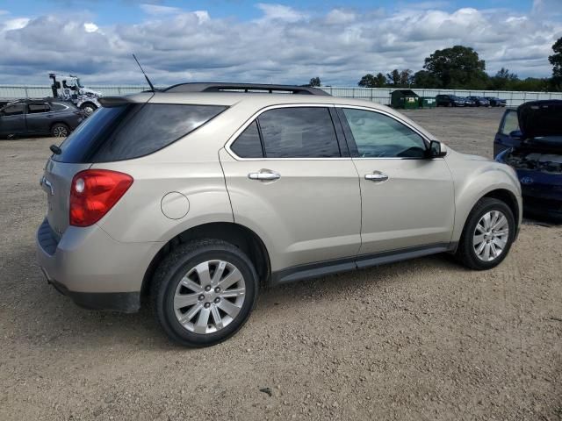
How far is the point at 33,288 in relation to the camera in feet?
13.8

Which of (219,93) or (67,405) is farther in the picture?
(219,93)

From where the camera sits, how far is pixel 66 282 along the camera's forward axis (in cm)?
293

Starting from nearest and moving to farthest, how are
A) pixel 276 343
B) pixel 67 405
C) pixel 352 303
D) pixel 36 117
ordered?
pixel 67 405 < pixel 276 343 < pixel 352 303 < pixel 36 117

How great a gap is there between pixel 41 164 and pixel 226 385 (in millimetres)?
11174

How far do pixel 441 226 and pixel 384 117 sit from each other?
43.0 inches

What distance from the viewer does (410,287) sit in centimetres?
421

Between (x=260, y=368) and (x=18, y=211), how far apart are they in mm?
5505

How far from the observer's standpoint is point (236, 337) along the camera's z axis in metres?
3.39

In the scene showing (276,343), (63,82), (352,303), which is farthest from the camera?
(63,82)

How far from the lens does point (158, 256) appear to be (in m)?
3.11

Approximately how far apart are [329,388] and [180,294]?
1.10 m

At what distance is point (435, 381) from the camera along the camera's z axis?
282 cm

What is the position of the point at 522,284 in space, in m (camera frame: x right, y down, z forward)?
(2.16, 0.66, 4.25)

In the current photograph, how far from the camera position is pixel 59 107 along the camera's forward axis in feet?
60.2

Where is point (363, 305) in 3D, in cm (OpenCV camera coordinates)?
(67, 77, 386)

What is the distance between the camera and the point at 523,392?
2.71m

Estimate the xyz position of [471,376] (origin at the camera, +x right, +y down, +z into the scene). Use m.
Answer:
(1.15, 1.01, 2.87)

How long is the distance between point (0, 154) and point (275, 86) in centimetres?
1352

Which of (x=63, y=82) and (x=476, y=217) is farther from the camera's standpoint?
(x=63, y=82)

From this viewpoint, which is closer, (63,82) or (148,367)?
(148,367)

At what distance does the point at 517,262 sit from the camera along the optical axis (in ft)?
15.8

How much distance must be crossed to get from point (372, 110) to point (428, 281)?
5.38ft
